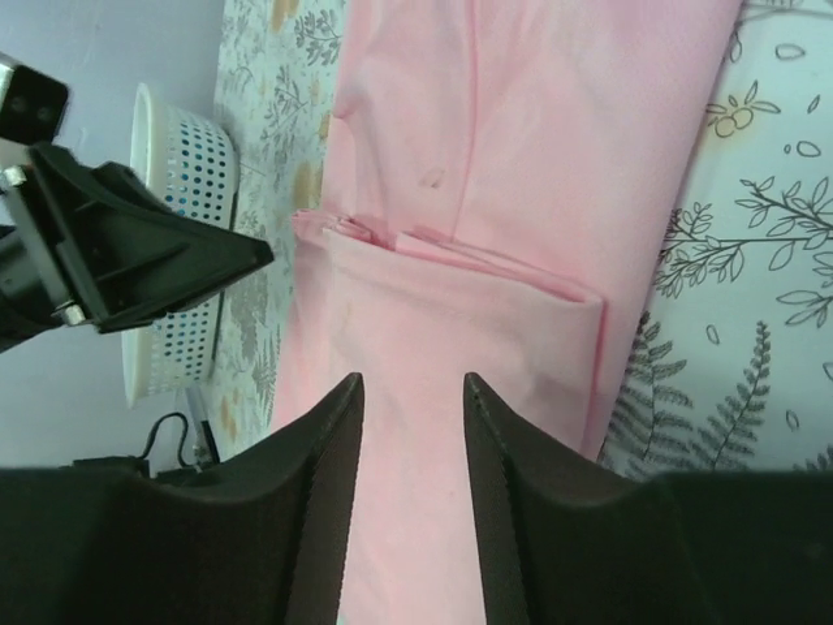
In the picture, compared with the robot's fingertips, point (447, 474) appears lower.
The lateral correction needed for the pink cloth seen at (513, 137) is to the right.
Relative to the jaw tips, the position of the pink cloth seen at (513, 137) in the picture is higher.
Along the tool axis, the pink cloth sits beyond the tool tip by 95 millimetres.
